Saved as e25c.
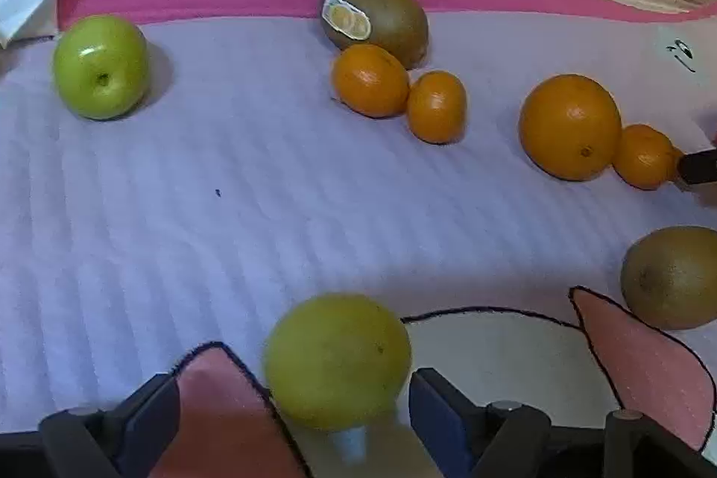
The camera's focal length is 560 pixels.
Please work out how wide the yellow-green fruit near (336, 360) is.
Around 44 mm across.
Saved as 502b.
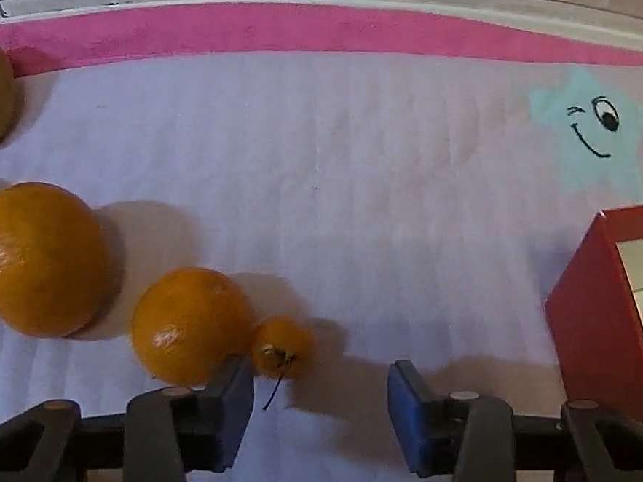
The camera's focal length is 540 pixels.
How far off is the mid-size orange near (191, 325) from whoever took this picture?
I'd estimate 168 mm.
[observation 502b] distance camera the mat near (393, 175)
234 mm.
